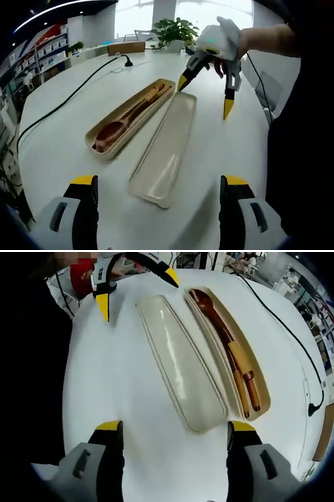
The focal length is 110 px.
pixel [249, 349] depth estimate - 124 mm
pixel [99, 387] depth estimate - 131 mm
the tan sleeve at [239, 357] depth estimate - 124 mm
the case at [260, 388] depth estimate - 111 mm
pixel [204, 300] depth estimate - 156 mm
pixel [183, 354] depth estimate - 142 mm
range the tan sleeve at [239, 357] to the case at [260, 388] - 52 mm
